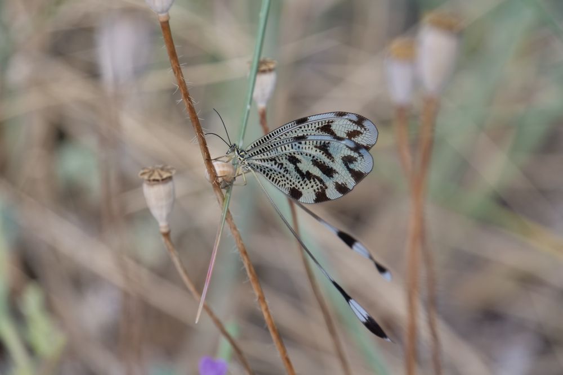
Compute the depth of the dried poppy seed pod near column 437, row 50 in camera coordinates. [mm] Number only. 199
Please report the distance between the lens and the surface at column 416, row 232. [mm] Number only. 195
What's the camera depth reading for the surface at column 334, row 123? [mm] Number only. 180
